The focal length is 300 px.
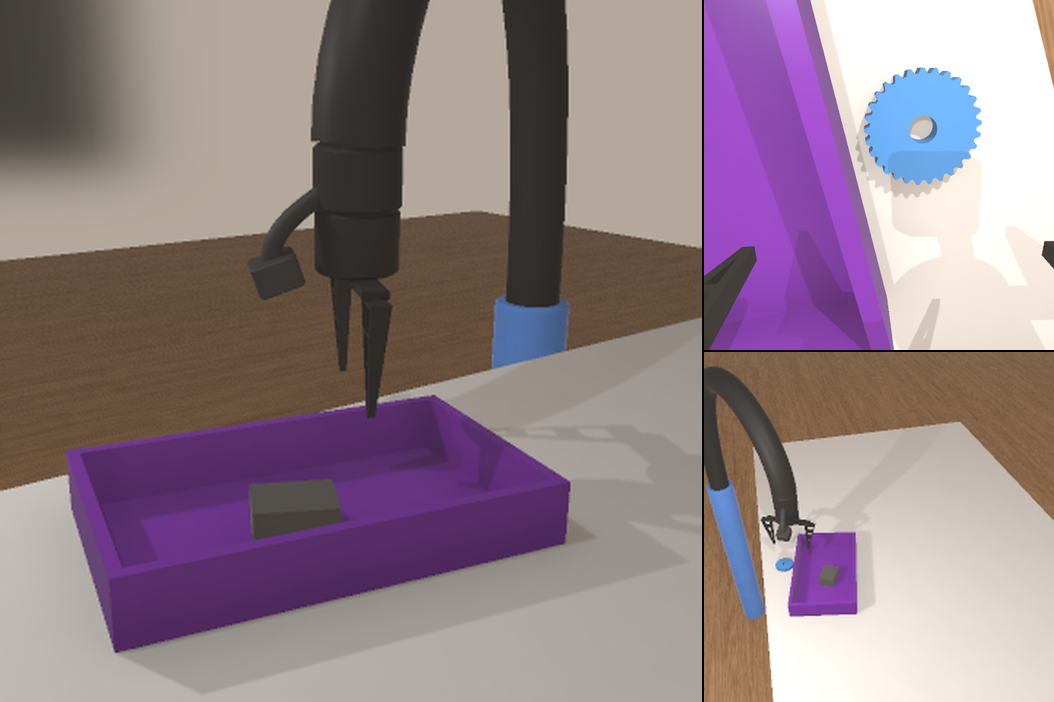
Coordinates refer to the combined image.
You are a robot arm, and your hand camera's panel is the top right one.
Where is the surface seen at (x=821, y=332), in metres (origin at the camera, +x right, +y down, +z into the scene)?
(-0.028, 0.076, 0.142)

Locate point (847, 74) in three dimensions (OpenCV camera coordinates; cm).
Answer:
(-1.4, -4.3, 12.5)

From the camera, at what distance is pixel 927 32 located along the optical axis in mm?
122

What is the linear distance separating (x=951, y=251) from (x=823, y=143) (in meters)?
0.101

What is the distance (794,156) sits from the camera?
0.435 ft

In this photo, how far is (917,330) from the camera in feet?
0.576

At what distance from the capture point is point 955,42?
124 mm

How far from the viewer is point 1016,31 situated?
0.409ft

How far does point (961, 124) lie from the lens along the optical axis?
0.419ft

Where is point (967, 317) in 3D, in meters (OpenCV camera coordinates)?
(0.051, 0.083, 0.175)

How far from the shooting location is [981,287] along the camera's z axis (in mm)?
168

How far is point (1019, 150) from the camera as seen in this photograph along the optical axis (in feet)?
0.468

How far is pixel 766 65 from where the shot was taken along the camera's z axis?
0.119 meters
